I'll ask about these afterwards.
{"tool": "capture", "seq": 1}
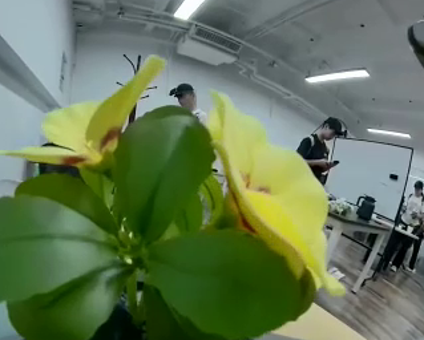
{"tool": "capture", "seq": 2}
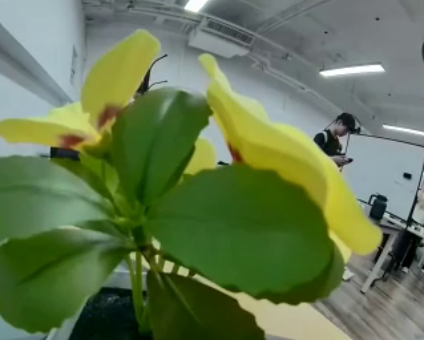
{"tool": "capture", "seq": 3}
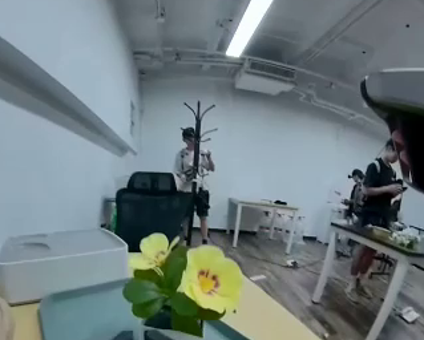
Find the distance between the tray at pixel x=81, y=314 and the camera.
0.20 metres.
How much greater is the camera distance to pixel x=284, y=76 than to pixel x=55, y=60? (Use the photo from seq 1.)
3.36 metres.
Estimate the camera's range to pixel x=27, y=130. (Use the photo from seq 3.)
0.79 metres.
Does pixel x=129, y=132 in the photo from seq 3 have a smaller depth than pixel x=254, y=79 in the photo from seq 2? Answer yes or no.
Yes.
